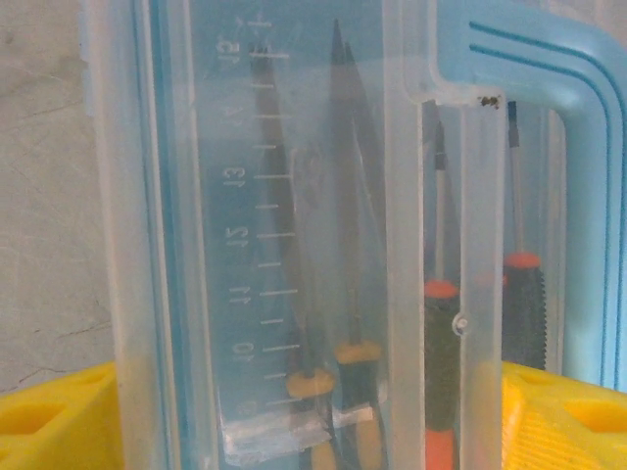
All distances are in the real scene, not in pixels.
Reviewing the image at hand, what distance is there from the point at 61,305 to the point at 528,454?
0.183 metres

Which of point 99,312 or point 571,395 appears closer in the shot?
point 571,395

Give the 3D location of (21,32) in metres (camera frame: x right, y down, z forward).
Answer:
(-0.120, -0.085, 0.160)

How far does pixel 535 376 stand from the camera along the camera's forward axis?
79mm

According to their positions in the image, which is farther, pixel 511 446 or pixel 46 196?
pixel 46 196

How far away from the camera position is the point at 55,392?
0.073 m

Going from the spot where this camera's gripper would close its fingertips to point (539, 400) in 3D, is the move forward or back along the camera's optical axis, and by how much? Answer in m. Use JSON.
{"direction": "back", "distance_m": 0.024}

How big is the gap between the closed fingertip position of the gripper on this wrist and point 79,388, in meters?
0.049

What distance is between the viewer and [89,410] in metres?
0.067

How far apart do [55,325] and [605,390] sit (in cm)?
19.7

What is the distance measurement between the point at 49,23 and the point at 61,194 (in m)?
0.073

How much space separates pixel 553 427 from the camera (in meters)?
0.062

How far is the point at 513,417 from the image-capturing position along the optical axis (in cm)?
7.3

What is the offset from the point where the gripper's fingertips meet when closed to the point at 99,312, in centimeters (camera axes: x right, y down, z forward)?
(-9.7, 0.0, 8.3)

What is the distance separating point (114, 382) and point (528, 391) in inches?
3.17

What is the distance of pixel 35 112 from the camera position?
163 mm

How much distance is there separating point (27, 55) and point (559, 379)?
0.712ft

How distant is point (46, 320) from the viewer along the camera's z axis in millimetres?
170

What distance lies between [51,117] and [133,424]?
14.8 centimetres

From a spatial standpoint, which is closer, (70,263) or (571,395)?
(571,395)

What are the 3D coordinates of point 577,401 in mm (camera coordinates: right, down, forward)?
(49, 30, 70)

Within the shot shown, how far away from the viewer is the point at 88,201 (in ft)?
0.562

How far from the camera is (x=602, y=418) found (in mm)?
69

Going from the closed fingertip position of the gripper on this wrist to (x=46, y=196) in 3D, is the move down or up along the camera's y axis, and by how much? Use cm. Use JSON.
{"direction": "up", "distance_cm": 5.3}

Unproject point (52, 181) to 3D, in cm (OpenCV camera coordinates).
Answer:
(-11.2, -2.4, 16.7)
